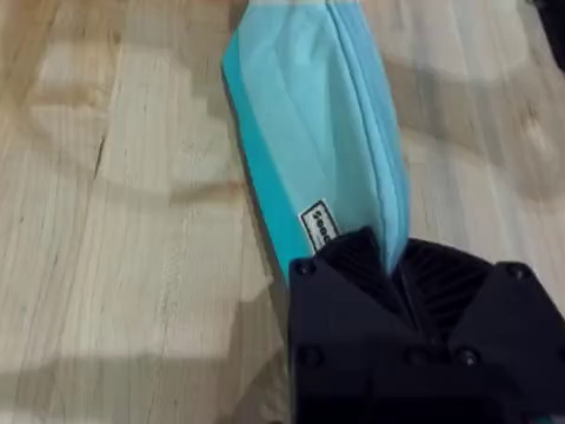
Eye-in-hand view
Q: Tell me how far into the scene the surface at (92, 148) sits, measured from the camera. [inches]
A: 10.6
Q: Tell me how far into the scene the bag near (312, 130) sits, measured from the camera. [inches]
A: 8.6
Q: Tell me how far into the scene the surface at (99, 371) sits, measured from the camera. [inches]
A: 8.6
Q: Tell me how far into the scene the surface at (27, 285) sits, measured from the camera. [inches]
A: 9.0
